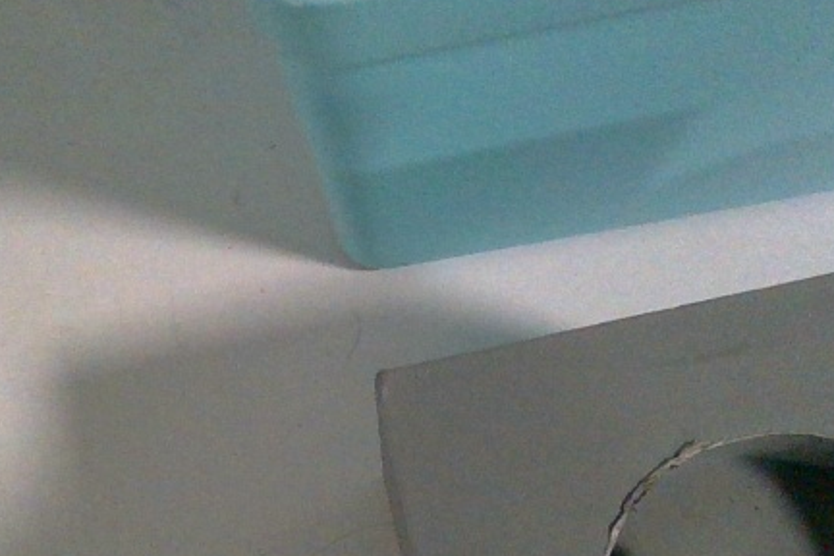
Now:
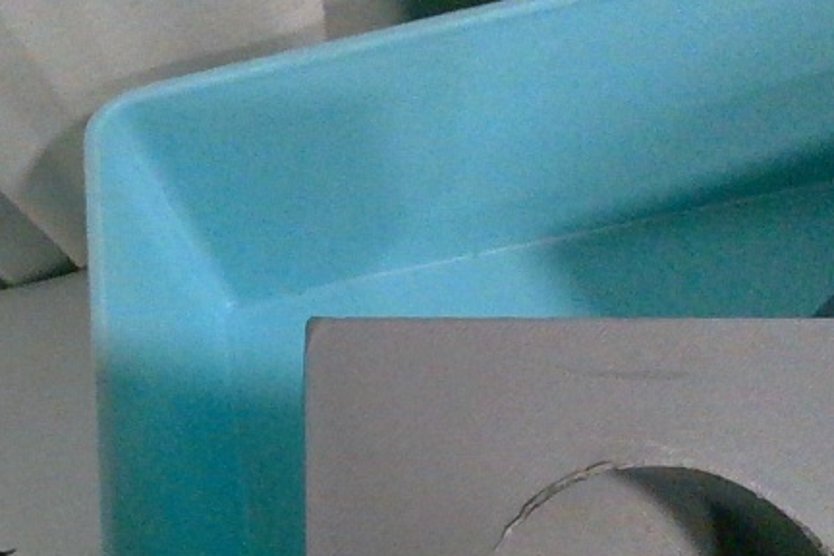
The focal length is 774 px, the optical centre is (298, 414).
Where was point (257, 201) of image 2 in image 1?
out of view
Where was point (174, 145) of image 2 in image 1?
out of view
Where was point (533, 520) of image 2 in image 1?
moved
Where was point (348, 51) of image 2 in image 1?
out of view
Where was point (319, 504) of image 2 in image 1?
moved
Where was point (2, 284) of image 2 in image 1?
out of view
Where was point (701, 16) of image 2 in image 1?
out of view
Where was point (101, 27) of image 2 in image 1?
out of view
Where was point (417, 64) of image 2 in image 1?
out of view
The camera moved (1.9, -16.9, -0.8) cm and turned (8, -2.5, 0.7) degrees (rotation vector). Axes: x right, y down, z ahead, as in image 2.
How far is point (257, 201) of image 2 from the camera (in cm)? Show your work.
Match in image 1: out of view, so can't triangulate
Estimated depth ≈ 24.2 cm
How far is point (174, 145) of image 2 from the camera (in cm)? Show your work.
Match in image 1: out of view, so can't triangulate
Estimated depth ≈ 21.6 cm
